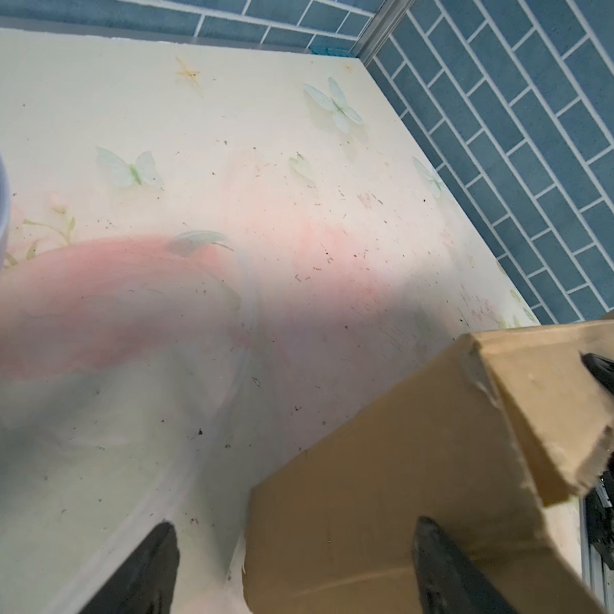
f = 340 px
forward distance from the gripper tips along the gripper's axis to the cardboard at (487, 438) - 0.5 inches
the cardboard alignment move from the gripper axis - Right 2.2 inches, then up 0.8 inches
